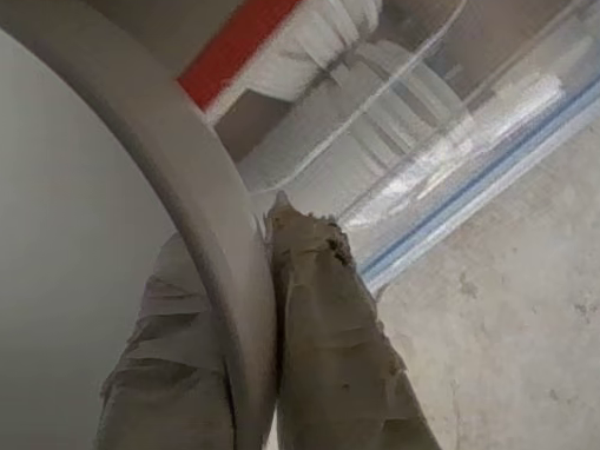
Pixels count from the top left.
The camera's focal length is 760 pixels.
Query: Which is more close to camera, pixel (597,151) or pixel (456,402)?
Result: pixel (597,151)
Query: How far away does pixel (509,416) sit from the point where this was shot?
Result: 27.1in
Query: What's the distance from my viewpoint to pixel (205,35)?
Result: 6.5in
Query: Range to pixel (544,410)?
Result: 26.7in
Query: How far is pixel (391,197) from me, looking through this camera?
Result: 14.1in
